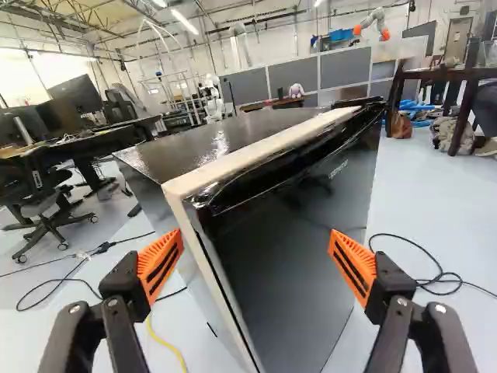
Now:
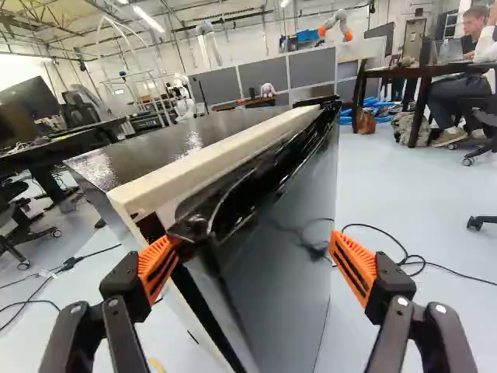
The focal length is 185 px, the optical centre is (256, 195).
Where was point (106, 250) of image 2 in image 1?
[138, 237]
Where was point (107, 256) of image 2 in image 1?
[138, 243]
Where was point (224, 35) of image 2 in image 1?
[256, 36]
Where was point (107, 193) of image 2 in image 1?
[162, 184]
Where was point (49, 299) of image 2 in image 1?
[83, 279]
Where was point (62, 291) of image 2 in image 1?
[95, 273]
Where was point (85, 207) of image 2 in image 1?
[120, 197]
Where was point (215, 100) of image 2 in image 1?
[243, 100]
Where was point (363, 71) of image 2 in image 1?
[401, 71]
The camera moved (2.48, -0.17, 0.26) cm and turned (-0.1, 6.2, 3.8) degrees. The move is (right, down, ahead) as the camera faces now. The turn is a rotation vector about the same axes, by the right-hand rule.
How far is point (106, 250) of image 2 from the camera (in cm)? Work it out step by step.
Same point in image 1: (138, 237)
Lens distortion: small
Without the rotation = (138, 237) rotated by (0.1, -6.2, -3.8) degrees = (111, 249)
Shift in x = 111 - 106 = 5 px, too small to triangulate
Depth by eye: about 136.9 cm
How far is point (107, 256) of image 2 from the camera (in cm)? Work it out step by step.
Same point in image 1: (138, 243)
Lens distortion: small
Without the rotation = (138, 243) rotated by (0.1, -6.2, -3.8) degrees = (112, 255)
Shift in x = 112 - 107 = 5 px, too small to triangulate
Depth by eye: about 130.4 cm
